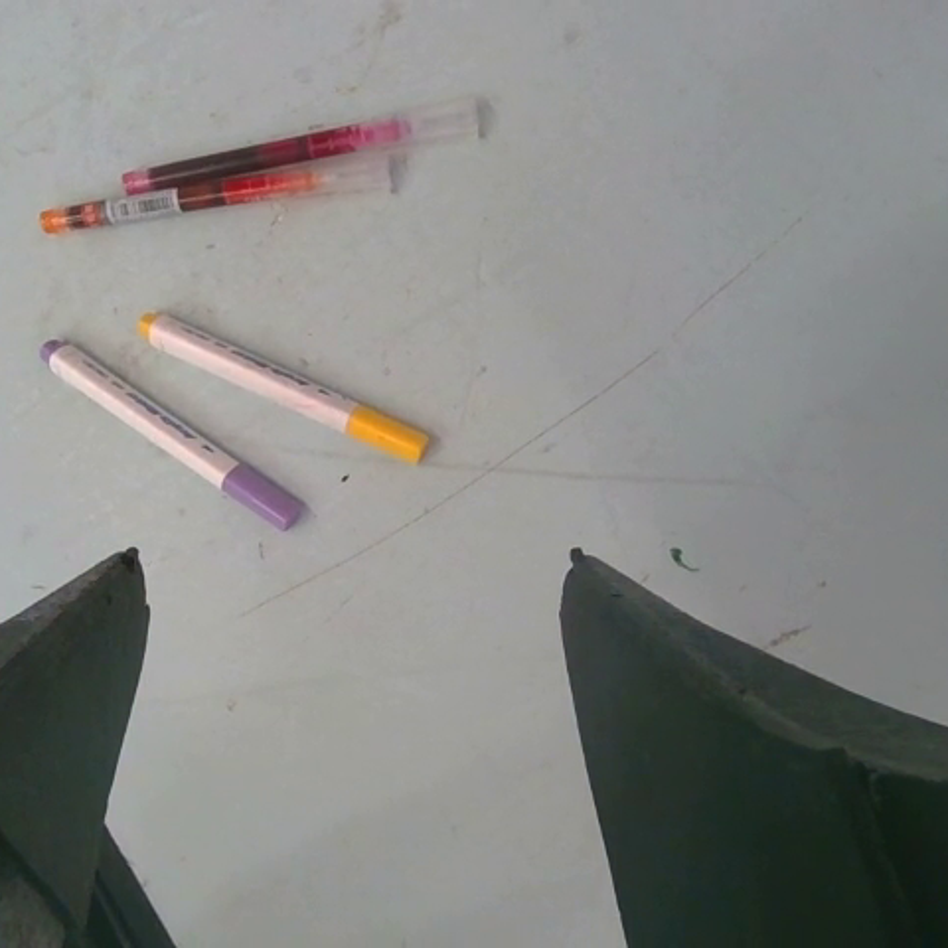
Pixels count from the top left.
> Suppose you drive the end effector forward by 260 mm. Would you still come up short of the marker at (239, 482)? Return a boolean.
false
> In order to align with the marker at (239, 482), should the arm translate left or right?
left
